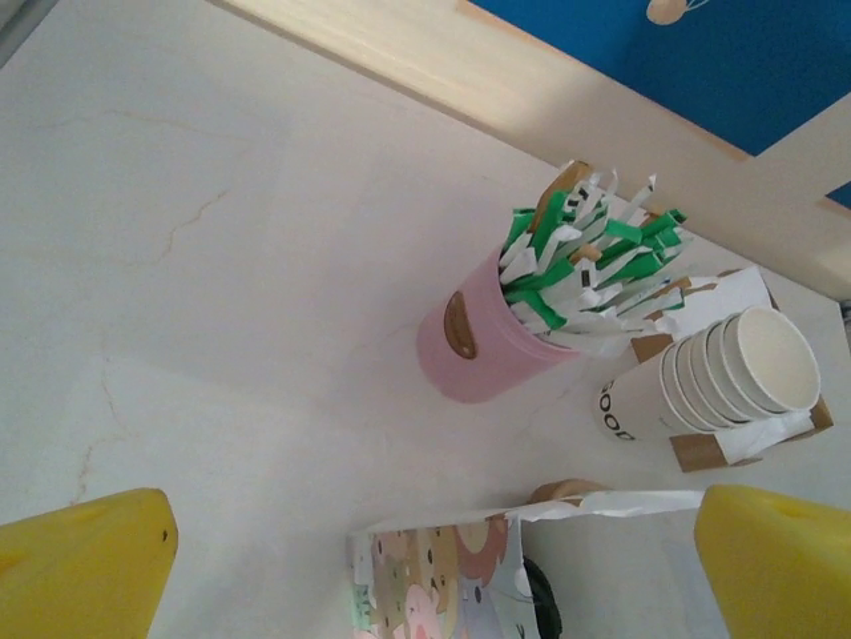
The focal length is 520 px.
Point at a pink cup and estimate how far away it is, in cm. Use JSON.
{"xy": [476, 352], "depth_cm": 41.8}
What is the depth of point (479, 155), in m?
0.639
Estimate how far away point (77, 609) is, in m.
0.071
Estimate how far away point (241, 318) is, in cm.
44.9
